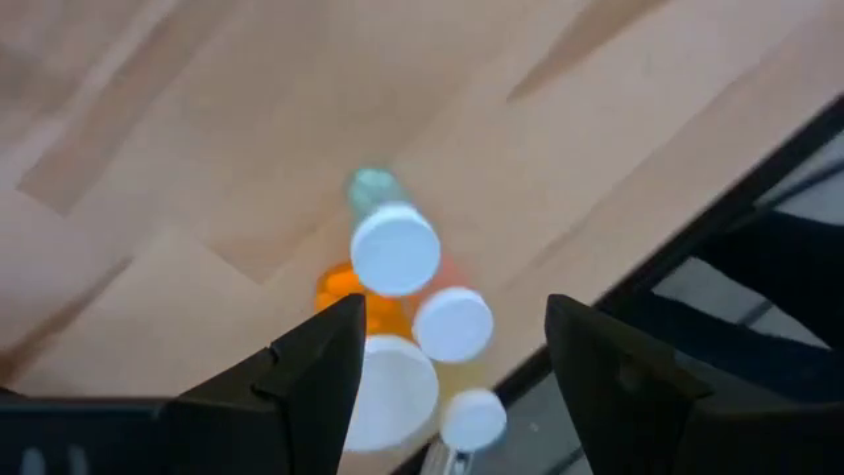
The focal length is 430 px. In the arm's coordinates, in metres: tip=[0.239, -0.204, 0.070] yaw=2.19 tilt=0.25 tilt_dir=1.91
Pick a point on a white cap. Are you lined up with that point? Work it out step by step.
White cap: at (393, 238)
Spot straight below the gripper: (431, 258)
Offset right in the picture ≈ -0.012 m
Offset up in the picture ≈ 0.009 m
Picture right, in the arm's axes = (cos(yaw), sin(yaw)) = (cos(2.19), sin(2.19)) = (-0.580, 0.814)
Picture up, in the arm's axes = (-sin(yaw), cos(yaw)) = (-0.814, -0.580)
Move = offset right × picture right + offset up × picture up = -0.012 × (-0.580, 0.814) + 0.009 × (-0.814, -0.580) = (0.000, -0.015) m
New position = tip + move = (0.239, -0.204) + (0.000, -0.015) = (0.239, -0.219) m
Length of the move = √(0.000² + (-0.015)²) = 0.015 m
Lined up (within 0.02 m)? 0.015 < 0.02, so yes
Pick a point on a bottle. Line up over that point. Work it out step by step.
Bottle: at (393, 411)
Spot straight below the gripper: (431, 258)
Offset right in the picture ≈ -0.016 m
Offset up in the picture ≈ -0.060 m
Picture right, in the arm's axes = (cos(yaw), sin(yaw)) = (cos(2.19), sin(2.19)) = (-0.580, 0.814)
Picture up, in the arm's axes = (-sin(yaw), cos(yaw)) = (-0.814, -0.580)
Move = offset right × picture right + offset up × picture up = -0.016 × (-0.580, 0.814) + (-0.060) × (-0.814, -0.580) = (0.058, 0.022) m
New position = tip + move = (0.239, -0.204) + (0.058, 0.022) = (0.297, -0.182) m
Length of the move = √(0.058² + 0.022²) = 0.062 m
Lined up already (within 0.02 m)? 0.062 ≥ 0.02, so no
